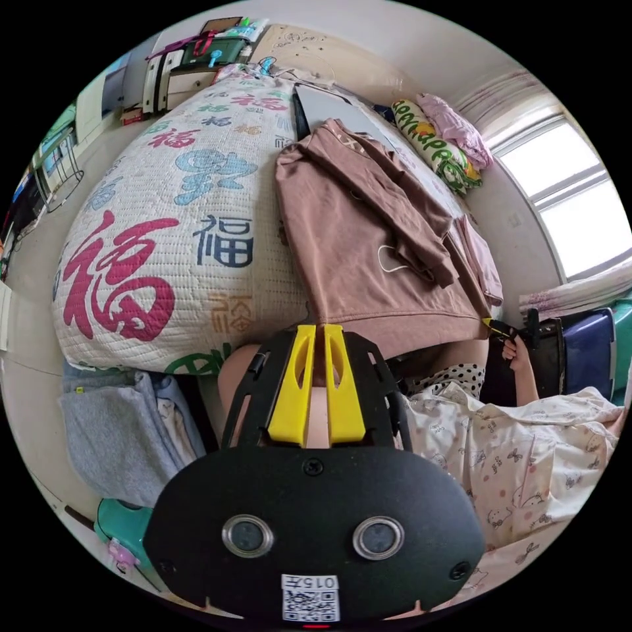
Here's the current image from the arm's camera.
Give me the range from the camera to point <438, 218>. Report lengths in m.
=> 0.48 m
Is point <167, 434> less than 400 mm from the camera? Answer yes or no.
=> yes
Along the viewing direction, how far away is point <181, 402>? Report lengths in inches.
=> 11 in
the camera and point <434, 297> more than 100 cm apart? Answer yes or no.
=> no
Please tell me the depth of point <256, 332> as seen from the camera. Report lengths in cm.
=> 29 cm
